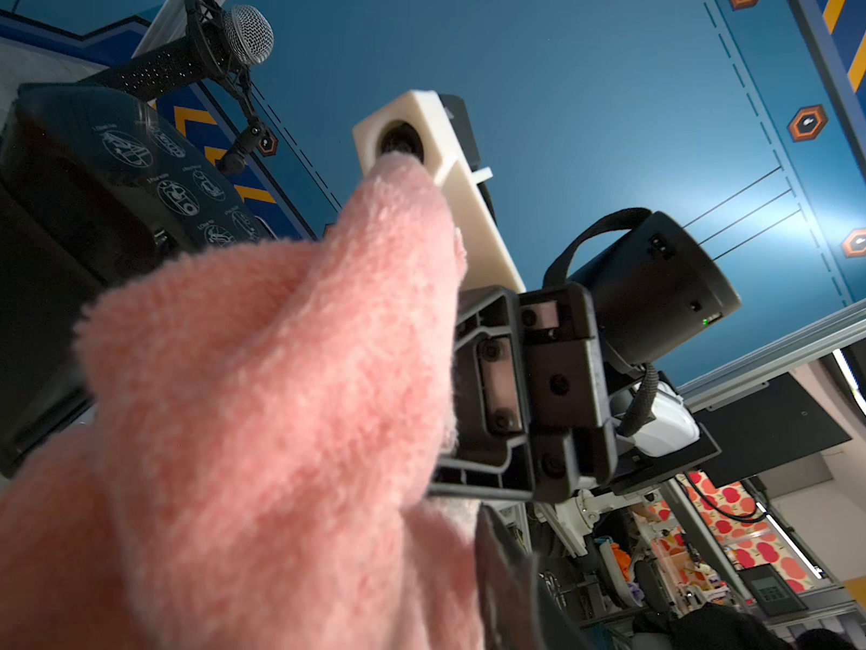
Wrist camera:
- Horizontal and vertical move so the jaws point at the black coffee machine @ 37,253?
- left: 19.6 cm / up: 3.0 cm
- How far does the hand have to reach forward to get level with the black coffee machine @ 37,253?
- 12.7 cm
